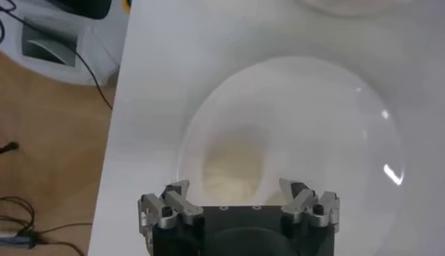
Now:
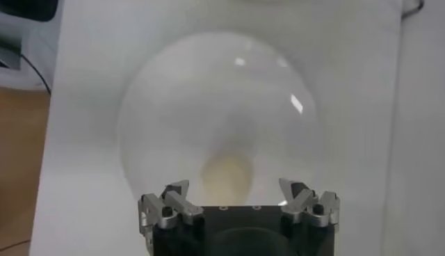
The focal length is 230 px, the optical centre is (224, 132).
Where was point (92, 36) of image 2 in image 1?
[156, 53]
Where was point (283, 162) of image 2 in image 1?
[356, 204]
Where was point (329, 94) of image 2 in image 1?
[420, 126]
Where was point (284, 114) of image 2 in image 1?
[364, 149]
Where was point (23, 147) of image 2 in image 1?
[72, 137]
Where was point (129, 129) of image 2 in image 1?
[190, 159]
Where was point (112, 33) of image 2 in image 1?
[177, 50]
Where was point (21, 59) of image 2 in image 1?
[76, 57]
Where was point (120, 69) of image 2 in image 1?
[184, 91]
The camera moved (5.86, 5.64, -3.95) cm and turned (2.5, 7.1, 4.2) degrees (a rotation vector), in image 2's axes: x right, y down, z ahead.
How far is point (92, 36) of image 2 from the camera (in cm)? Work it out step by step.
Same point in image 1: (156, 53)
Lens distortion: small
Corrected for the turn = (156, 53) rotated by (-2.5, -7.1, -4.2) degrees = (119, 67)
Parallax in y = 67 - 36 = 31 px
Pixels from centre = 67 - 132 = -65 px
Depth = (focal length * move down - pixels from centre * move ahead) / parallax = (230 * 5.64 - (-65) * (-3.95)) / 31 = (1297.2 - 256.75) / 31 = 1040.45 / 31 = 33.6 cm
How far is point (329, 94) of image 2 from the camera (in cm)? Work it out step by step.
Same point in image 1: (420, 126)
Lens distortion: small
Corrected for the turn = (420, 126) rotated by (-2.5, -7.1, -4.2) degrees = (375, 124)
Parallax in x = 375 - 329 = 46 px
Pixels from centre = 375 - 224 = 151 px
Depth = (focal length * move right - pixels from centre * move ahead) / parallax = (230 * 5.86 - 151 * (-3.95)) / 46 = (1347.8 - (-596.45)) / 46 = 1944.25 / 46 = 42.3 cm
